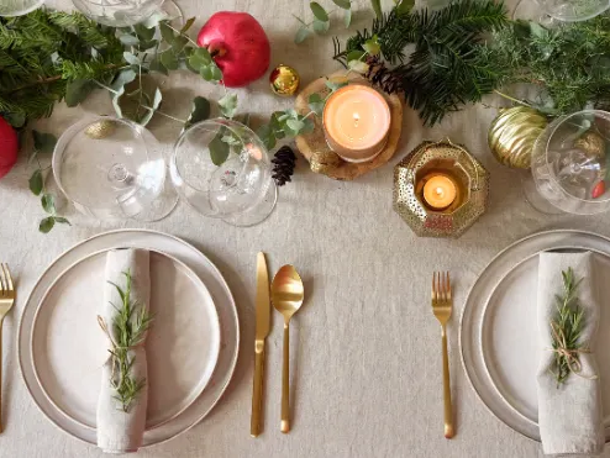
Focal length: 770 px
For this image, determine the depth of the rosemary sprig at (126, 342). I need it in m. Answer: 0.905 m from the camera.
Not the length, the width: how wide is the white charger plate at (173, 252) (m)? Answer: Probably around 0.274 m.
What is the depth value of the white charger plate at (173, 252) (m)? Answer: 0.949 m from the camera.
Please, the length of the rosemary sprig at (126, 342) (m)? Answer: Maybe 0.167 m.
